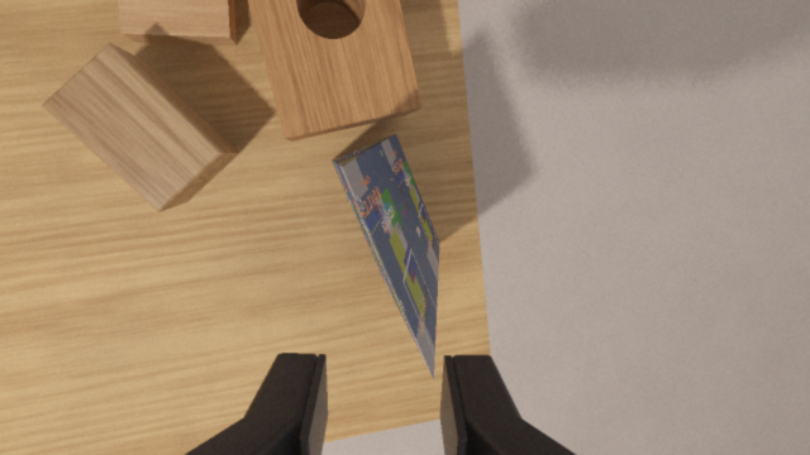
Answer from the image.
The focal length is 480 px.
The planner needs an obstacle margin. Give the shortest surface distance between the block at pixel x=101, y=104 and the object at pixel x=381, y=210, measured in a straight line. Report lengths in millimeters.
55
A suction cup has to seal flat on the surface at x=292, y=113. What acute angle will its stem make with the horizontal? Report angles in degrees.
90
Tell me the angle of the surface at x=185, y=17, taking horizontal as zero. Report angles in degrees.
0
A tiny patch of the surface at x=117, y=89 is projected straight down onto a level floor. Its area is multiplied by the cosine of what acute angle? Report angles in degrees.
0
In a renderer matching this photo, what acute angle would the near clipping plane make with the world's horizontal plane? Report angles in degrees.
13
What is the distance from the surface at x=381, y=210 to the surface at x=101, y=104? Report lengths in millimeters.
150
